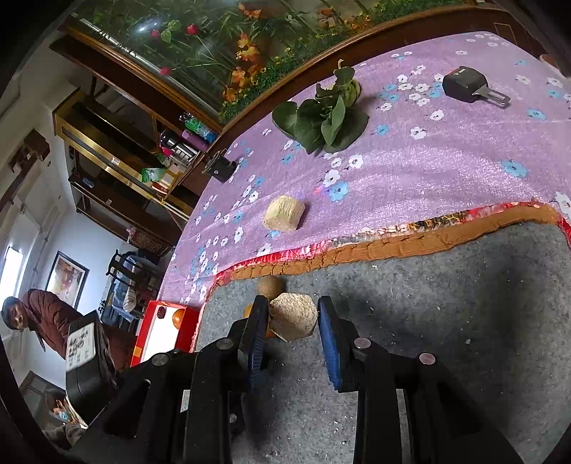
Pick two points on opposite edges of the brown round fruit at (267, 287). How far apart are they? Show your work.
Physical size ≈ 2.6 cm
Edges: (256, 287), (285, 287)
Size in the image = 285 − 256 = 29 px
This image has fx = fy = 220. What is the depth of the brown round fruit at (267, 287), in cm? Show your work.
Distance = focal length × physical size / size in the image = 220 × 2.6 / 29 = 19.7 cm
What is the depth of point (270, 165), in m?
0.373
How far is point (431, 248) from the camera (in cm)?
11.9
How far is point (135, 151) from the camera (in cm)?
172.0
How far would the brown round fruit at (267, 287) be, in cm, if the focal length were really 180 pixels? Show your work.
Distance = focal length × physical size / size in the image = 180 × 2.6 / 29 = 16.1 cm
